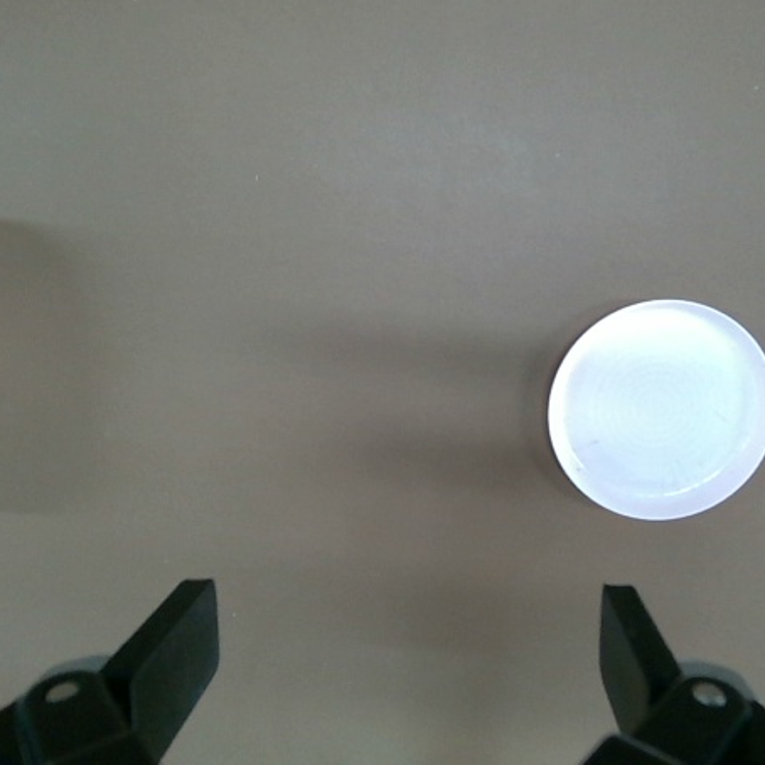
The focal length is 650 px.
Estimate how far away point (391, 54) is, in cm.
50.3
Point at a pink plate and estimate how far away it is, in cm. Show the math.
Pixel: (664, 408)
Endpoints: (663, 300), (663, 519)
Span in pixels = 519 - 300 = 219 px
True span: about 18.6 cm
Depth = focal length * true span / span in pixels = 650 * 18.6 / 219 = 55.2 cm
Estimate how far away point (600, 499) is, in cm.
55.0
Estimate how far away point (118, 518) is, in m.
0.583
